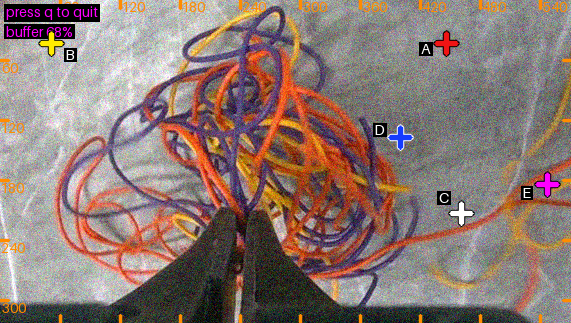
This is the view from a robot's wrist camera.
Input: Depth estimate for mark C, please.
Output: Roughly 0.192 m.
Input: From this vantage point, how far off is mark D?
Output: Roughly 0.188 m.
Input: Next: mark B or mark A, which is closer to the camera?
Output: Mark A.
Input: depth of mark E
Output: Roughly 0.183 m.
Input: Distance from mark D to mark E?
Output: Roughly 0.055 m.
